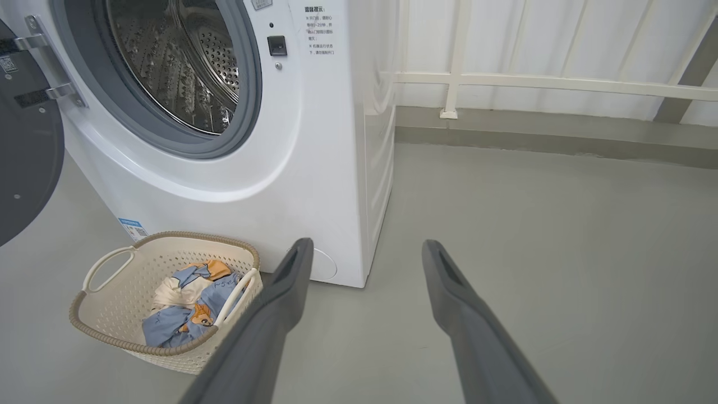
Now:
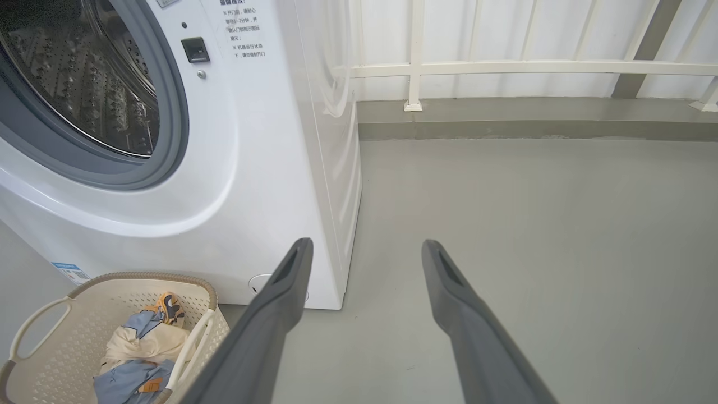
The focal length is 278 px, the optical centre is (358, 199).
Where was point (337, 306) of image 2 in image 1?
[361, 285]
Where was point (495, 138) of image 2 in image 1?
[527, 151]
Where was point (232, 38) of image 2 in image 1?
[310, 38]
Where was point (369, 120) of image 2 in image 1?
[405, 123]
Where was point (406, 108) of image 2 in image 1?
[442, 115]
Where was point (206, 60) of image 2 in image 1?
[284, 55]
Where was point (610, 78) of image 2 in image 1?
[653, 101]
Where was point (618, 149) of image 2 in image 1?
[654, 173]
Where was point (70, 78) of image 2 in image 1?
[152, 62]
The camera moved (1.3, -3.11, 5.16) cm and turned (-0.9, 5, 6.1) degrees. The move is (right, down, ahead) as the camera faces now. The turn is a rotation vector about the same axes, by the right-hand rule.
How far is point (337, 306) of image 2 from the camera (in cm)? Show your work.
Same point in image 1: (361, 285)
Lens distortion: small
With the camera's turn undone = (361, 285) rotated by (0.9, -5, -6.1) degrees = (346, 281)
Disparity in y = 281 - 306 = -25 px
Pixels from centre = 281 - 199 = 82 px
Depth = (focal length · move down - pixels from centre · move ahead) / disparity = (278 · (-3.11) - 82 · 5.16) / (-25) = (-864.58 - 423.12) / (-25) = -1287.7 / (-25) = 51.5 cm
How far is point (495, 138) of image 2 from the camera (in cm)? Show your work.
Same point in image 1: (527, 151)
Lens distortion: small
With the camera's turn undone = (527, 151) rotated by (0.9, -5, -6.1) degrees = (490, 133)
Disparity in x = 490 - 495 = -5 px, too small to triangulate
Depth ≈ 100.0 cm
